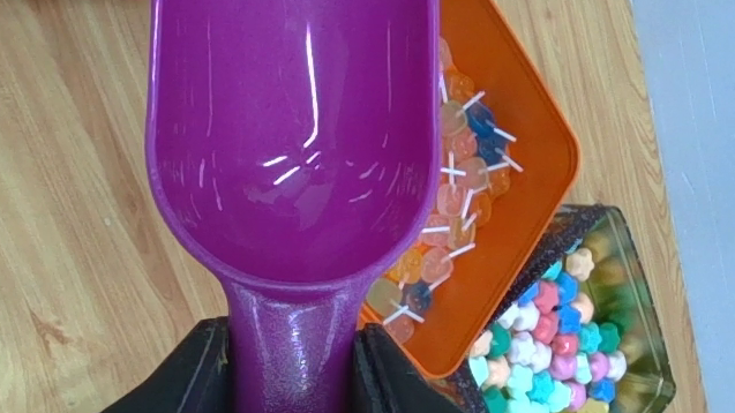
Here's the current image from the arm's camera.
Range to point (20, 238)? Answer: 32.8 cm.
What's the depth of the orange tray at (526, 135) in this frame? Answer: 50.4 cm.
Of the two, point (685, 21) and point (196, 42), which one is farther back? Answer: Point (685, 21).
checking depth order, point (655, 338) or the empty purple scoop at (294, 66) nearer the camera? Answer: The empty purple scoop at (294, 66).
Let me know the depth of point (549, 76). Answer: 55.9 cm.
